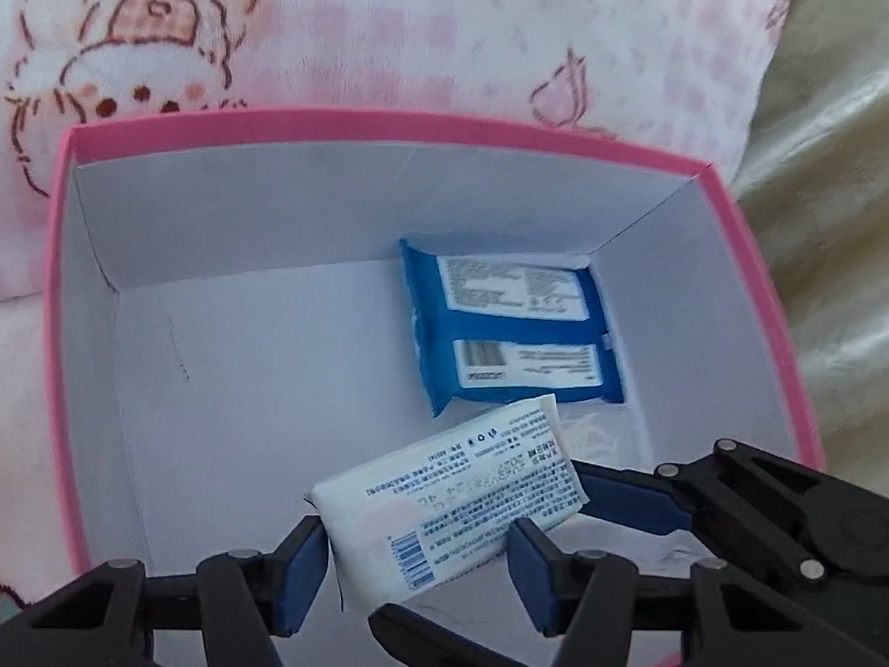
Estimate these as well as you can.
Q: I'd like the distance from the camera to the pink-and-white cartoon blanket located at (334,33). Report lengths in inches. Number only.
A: 7.3
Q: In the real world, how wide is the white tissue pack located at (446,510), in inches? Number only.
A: 1.5
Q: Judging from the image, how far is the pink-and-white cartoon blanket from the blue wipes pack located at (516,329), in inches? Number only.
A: 6.4
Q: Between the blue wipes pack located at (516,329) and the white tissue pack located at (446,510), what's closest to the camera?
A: white tissue pack
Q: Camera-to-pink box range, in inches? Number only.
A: 4.4
